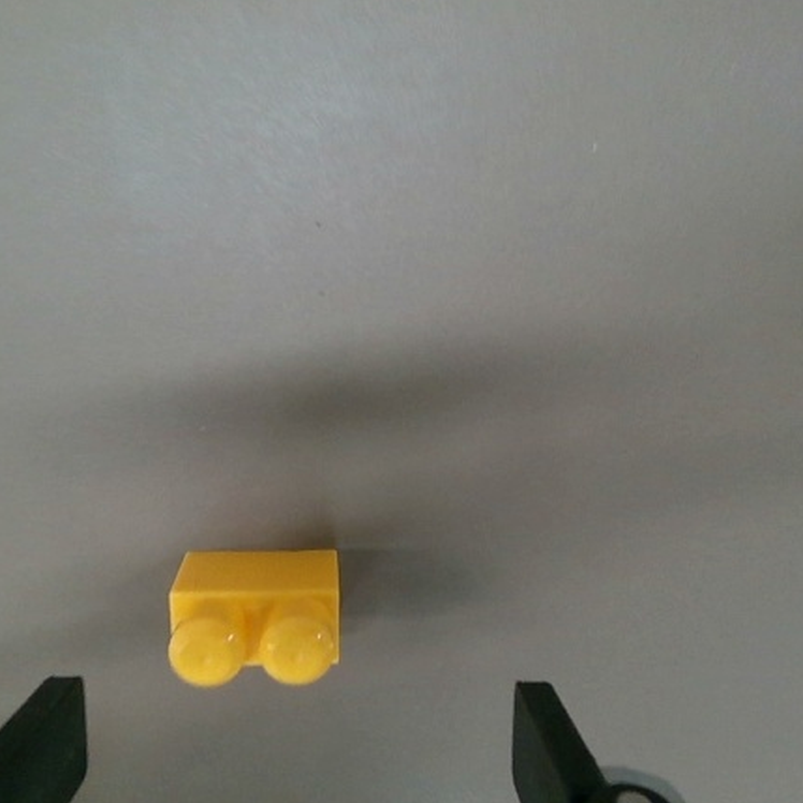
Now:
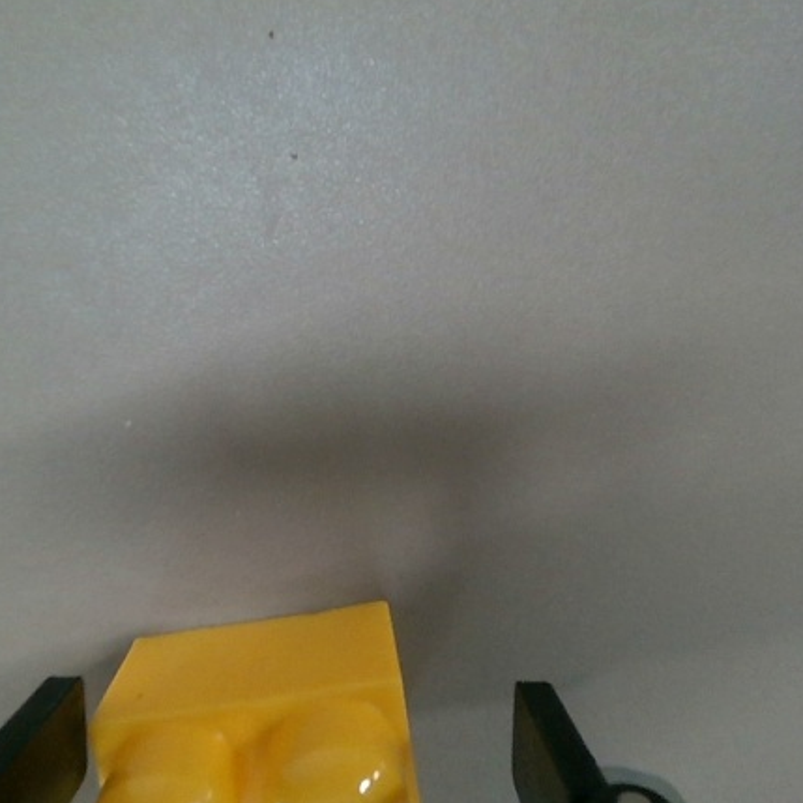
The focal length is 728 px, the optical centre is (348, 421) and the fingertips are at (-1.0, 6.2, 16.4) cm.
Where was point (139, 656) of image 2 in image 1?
[191, 561]
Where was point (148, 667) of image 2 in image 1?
[198, 567]
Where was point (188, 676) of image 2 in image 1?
[221, 576]
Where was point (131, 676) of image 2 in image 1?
[189, 571]
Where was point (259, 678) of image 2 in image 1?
[261, 581]
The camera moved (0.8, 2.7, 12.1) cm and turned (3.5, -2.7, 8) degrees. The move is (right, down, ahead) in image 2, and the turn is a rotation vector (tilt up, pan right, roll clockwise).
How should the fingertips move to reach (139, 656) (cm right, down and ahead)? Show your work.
Same point in image 1: (191, 561)
Lens distortion: small
Corrected for the turn = (191, 561) rotated by (-3.5, 2.7, -8) degrees = (249, 625)
Disparity in x = 249 - 139 = 110 px
Pixels from centre = 249 - 348 = -99 px
Depth = (focal length × move right - pixels from centre × move ahead) / disparity = (728 × 0.8 - (-99) × 12.1) / 110 = (582.4 - (-1197.9)) / 110 = 1780.3 / 110 = 16.2 cm
Right of the camera = (x - centre x) × depth / focal length = (139 - 348) × 16.2 / 728 = -4.7 cm
Down from the camera = (y - centre y) × depth / focal length = (656 - 421) × 16.2 / 728 = 5.2 cm
Offset = (right, down, depth) - fingertips = (-4.7, 5.2, 16.2) - (-1.0, 6.2, 16.4) = (-3.7, -1.0, -0.2) cm
Between the fingers? maybe
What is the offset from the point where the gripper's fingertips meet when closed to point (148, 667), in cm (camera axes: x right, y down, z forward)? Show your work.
Same point in image 1: (198, 567)
Lens distortion: small
Corrected for the turn = (198, 567) rotated by (-3.5, 2.7, -8) degrees = (256, 630)
Disparity in x = 256 - 148 = 108 px
Pixels from centre = 256 - 348 = -92 px
Depth = (focal length × move right - pixels from centre × move ahead) / disparity = (728 × 0.8 - (-92) × 12.1) / 108 = (582.4 - (-1113.2)) / 108 = 1695.6 / 108 = 15.7 cm
Right of the camera = (x - centre x) × depth / focal length = (148 - 348) × 15.7 / 728 = -4.3 cm
Down from the camera = (y - centre y) × depth / focal length = (667 - 421) × 15.7 / 728 = 5.3 cm
Offset = (right, down, depth) - fingertips = (-4.3, 5.3, 15.7) - (-1.0, 6.2, 16.4) = (-3.3, -0.9, -0.7) cm
Between the fingers? maybe
